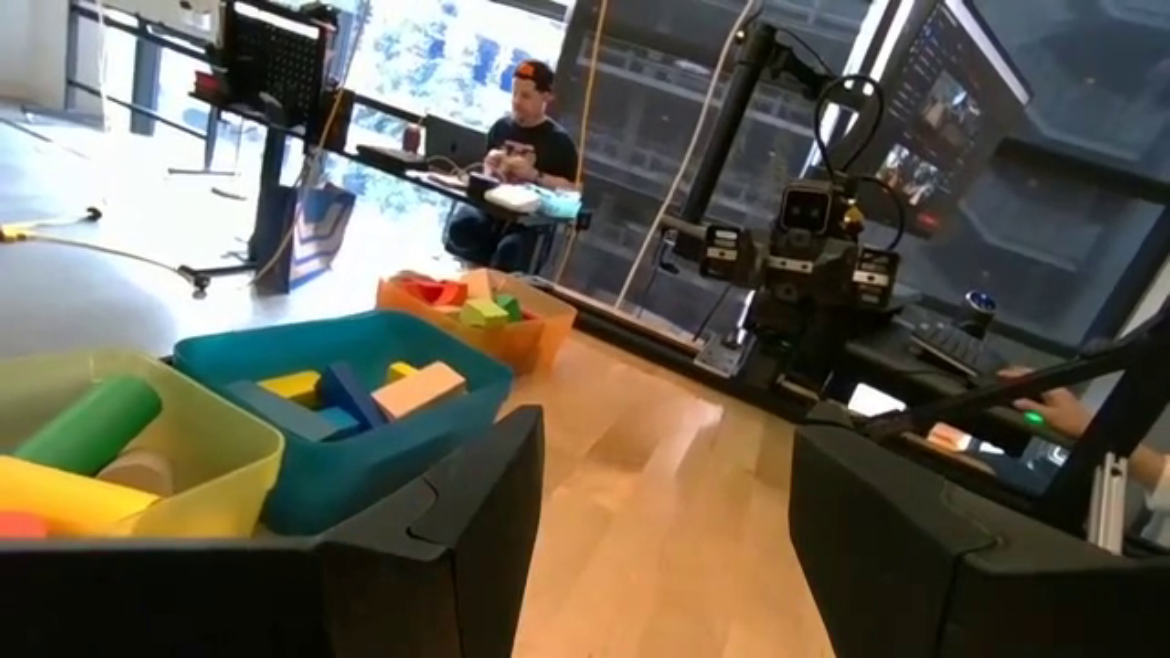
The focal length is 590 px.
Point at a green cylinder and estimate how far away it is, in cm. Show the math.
Pixel: (83, 439)
Edges: (70, 406), (113, 458)
Apparent span = √((113 - 70)² + (458 - 406)²) = 67 px
True span ≈ 3.1 cm
Depth = focal length × true span / apparent span = 590 × 3.1 / 67 = 27.3 cm
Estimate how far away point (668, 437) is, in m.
0.575
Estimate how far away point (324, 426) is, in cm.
33.7
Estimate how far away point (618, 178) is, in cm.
350.4
